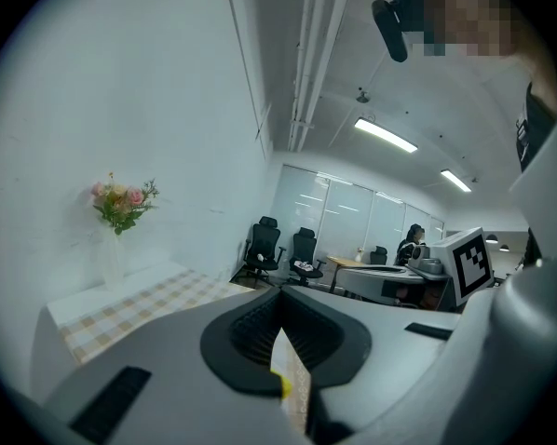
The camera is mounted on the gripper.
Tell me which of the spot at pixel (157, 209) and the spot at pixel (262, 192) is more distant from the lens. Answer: the spot at pixel (262, 192)
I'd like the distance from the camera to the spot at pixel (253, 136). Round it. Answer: 1.4 m
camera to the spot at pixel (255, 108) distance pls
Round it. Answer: 1.2 m
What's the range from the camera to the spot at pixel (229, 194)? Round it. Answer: 1.2 m
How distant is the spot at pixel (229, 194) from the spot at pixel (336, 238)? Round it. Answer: 2.3 m
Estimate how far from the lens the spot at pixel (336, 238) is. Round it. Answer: 2.8 m
